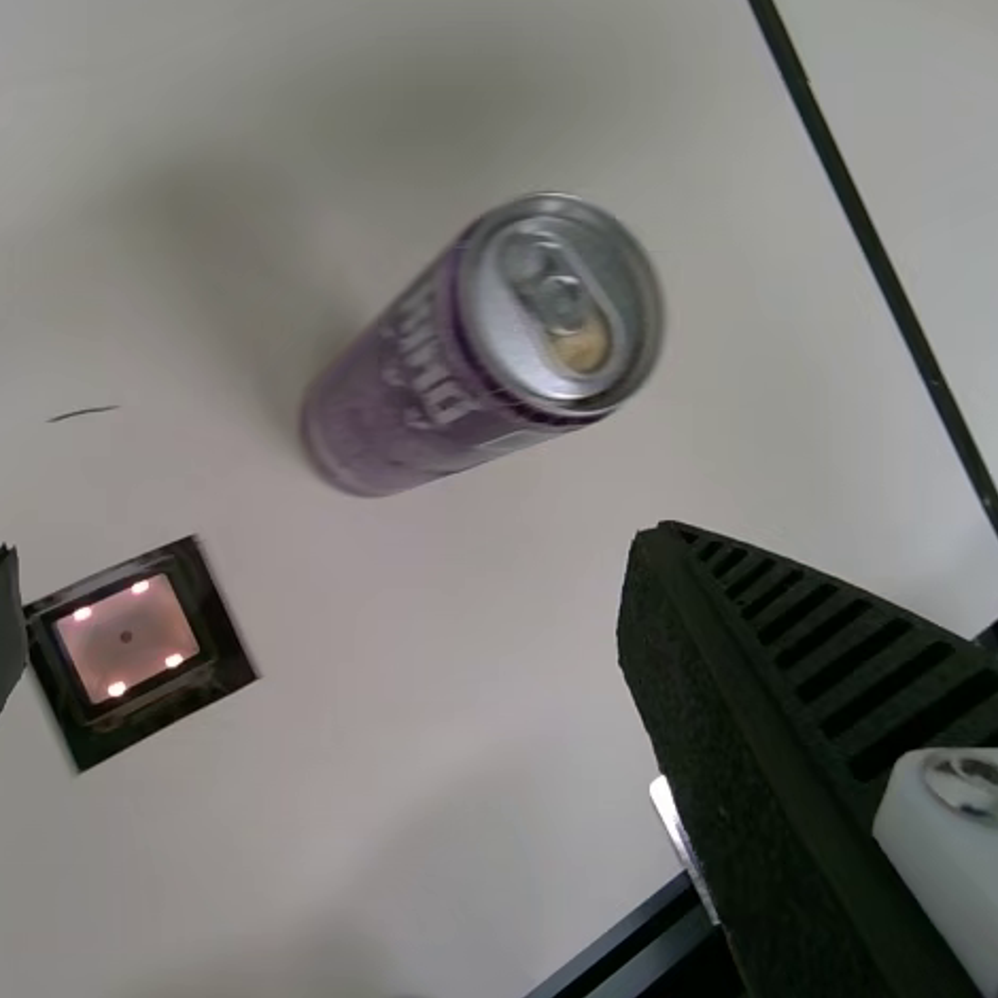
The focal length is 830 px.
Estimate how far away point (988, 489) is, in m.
0.454
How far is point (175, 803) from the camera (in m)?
0.294
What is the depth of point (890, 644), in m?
0.084
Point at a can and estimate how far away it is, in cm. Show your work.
Position in the image: (432, 374)
Edge pixels: (408, 288), (557, 437)
Size in pixels = sqrt((557 - 408)^2 + (437 - 288)^2) = 211 px
Actual size ≈ 5.6 cm
Depth = focal length * actual size / size in pixels = 830 * 5.6 / 211 = 22.0 cm
